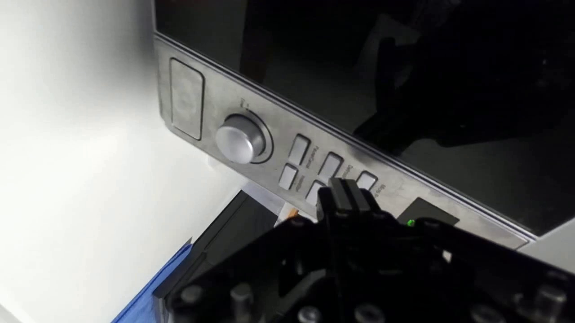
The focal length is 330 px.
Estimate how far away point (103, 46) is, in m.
0.201
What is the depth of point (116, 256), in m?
0.359
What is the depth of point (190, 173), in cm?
42.1
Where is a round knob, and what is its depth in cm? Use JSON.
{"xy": [240, 139], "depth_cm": 20.2}
